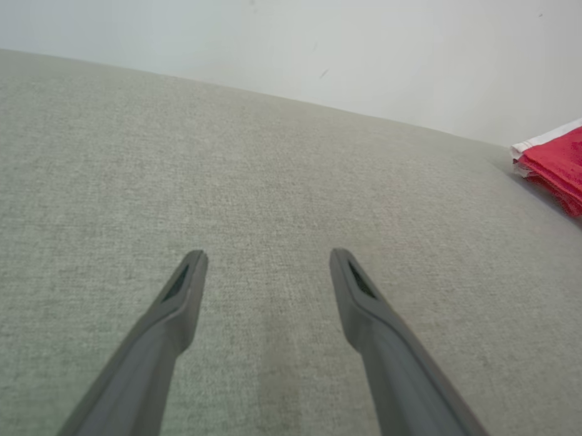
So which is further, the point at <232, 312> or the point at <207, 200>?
The point at <207, 200>.
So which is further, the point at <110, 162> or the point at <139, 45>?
The point at <139, 45>.
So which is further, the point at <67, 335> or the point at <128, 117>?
The point at <128, 117>.
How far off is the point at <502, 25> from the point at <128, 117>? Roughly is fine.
Roughly 67 cm.
